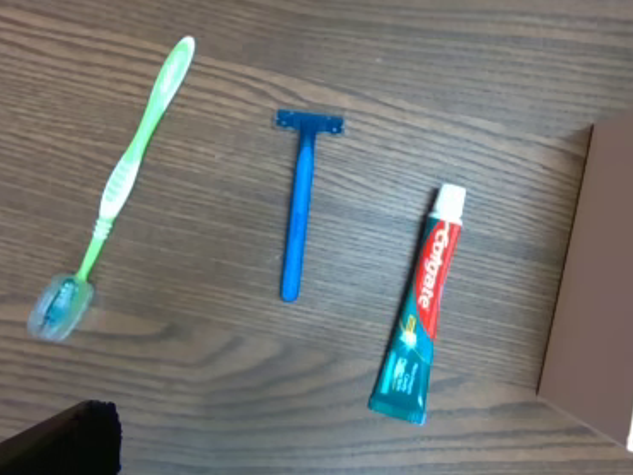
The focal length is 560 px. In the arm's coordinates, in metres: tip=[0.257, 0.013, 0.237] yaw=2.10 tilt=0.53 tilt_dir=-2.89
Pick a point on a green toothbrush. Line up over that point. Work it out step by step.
Green toothbrush: pixel (62, 304)
Spot straight below the gripper: (314, 314)
Offset right in the picture ≈ -0.137 m
Offset up in the picture ≈ 0.006 m
Picture right, in the arm's axes = (cos(yaw), sin(yaw)) = (cos(2.10), sin(2.10)) = (-0.505, 0.863)
Picture up, in the arm's axes = (-sin(yaw), cos(yaw)) = (-0.863, -0.505)
Move = offset right × picture right + offset up × picture up = -0.137 × (-0.505, 0.863) + 0.006 × (-0.863, -0.505) = (0.064, -0.121) m
Target = tip + move = (0.257, 0.013) + (0.064, -0.121) = (0.321, -0.108) m
Distance to move = √(0.064² + (-0.121)²) = 0.137 m
Already lined up (within 0.02 m)? 0.137 ≥ 0.02, so no
